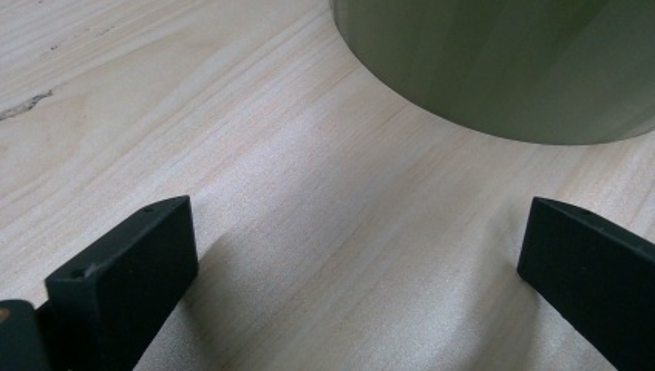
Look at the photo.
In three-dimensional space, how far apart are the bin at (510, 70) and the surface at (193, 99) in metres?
0.106 meters
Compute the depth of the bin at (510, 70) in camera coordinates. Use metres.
0.090 meters
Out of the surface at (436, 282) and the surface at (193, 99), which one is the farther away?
the surface at (193, 99)
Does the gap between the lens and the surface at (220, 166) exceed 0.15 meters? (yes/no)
no
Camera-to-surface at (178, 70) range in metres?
0.132 meters
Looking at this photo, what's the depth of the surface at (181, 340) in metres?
0.089 meters
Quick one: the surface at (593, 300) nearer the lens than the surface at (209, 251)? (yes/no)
yes
